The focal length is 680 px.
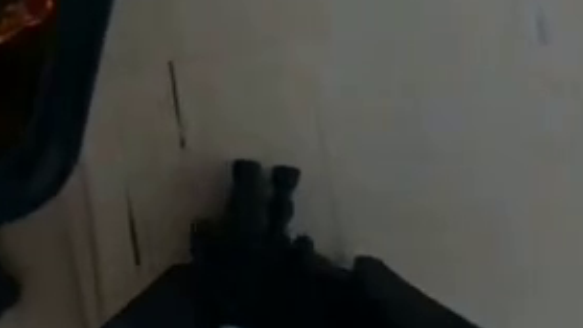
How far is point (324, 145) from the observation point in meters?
0.104

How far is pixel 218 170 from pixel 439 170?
34 millimetres

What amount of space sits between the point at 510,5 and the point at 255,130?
0.043 meters

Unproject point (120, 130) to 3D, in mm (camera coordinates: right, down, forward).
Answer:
(-26, -5, 98)

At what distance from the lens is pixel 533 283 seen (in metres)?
0.111

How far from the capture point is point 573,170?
11.1 cm

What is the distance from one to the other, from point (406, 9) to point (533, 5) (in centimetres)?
2.0

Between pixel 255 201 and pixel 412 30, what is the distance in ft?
0.116

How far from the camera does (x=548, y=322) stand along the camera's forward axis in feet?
0.366

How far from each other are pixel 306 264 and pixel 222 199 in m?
0.016

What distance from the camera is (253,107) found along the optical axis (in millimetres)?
101

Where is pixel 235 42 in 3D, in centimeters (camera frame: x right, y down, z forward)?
(-0.9, -1.8, 10.0)

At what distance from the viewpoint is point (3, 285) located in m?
0.093

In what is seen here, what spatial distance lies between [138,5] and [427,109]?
46 millimetres

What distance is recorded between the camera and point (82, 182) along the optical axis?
0.320ft

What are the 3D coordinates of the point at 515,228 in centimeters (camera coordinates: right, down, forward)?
(3.4, 1.0, 11.0)

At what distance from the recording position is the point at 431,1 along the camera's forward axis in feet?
0.345

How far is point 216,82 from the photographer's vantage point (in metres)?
0.100
